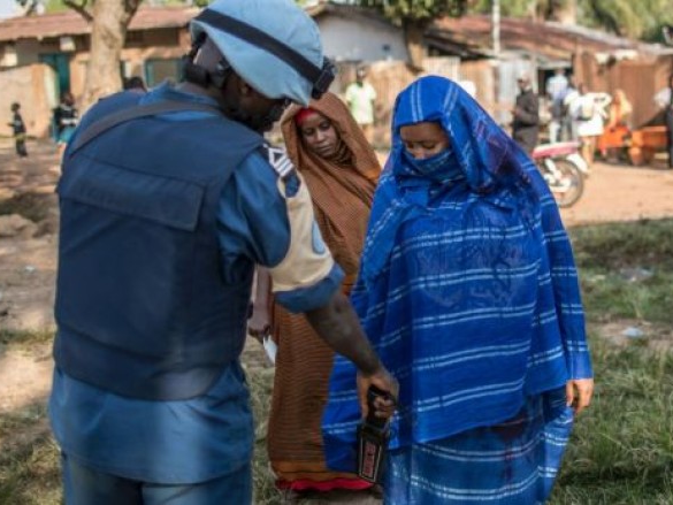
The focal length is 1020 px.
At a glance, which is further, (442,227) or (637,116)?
(637,116)

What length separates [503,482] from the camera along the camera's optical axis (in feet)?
8.66

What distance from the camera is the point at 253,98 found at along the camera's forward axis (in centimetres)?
200

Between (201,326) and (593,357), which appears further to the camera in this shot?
(593,357)

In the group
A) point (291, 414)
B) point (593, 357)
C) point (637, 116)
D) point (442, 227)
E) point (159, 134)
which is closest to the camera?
point (159, 134)

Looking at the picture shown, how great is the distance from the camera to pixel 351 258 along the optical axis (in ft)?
12.5

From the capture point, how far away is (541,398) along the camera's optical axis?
2795mm

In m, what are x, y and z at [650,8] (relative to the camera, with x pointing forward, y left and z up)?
(46.30, -14.26, 11.08)

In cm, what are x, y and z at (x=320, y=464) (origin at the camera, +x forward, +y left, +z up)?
(388, 6, -81)

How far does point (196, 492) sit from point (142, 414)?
0.63ft

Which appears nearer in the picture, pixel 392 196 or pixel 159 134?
pixel 159 134

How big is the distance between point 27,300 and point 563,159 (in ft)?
24.2

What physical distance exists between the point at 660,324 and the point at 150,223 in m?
4.99

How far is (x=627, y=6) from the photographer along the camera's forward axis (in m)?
44.5

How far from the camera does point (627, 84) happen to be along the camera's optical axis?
19.9 m

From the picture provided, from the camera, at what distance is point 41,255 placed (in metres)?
9.23

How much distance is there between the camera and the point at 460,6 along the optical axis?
26.1 meters

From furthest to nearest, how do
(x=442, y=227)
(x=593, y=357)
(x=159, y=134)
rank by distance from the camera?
1. (x=593, y=357)
2. (x=442, y=227)
3. (x=159, y=134)

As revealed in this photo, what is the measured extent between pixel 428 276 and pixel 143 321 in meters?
0.92

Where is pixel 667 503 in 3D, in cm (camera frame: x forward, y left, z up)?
(335, -109, -82)

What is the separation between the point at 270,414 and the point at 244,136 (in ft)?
7.34

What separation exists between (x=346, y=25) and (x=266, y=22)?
85.8 feet

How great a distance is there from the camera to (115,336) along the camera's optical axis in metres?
1.92
